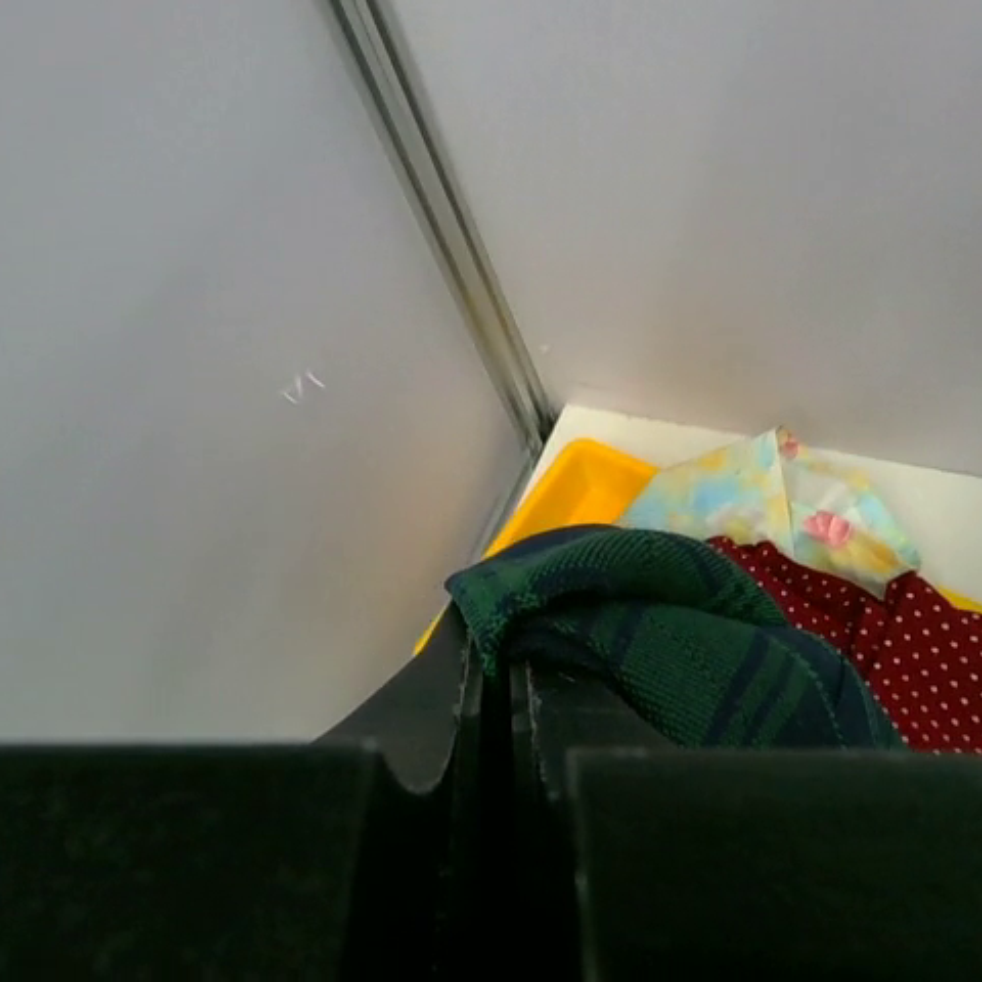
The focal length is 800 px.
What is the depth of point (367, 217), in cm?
54.6
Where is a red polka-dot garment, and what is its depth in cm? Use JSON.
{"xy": [966, 684], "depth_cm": 48.4}
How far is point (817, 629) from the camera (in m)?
0.544
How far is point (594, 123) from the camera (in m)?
0.504
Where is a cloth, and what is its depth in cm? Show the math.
Pixel: (762, 489)
Opposite edges: (669, 468), (902, 531)
Apparent span = √((902 - 669)² + (531 - 468)²) = 241 px
Physical span ≈ 17.9 cm
Distance from the camera = focal length · physical span / apparent span = 800 · 17.9 / 241 = 59.4 cm
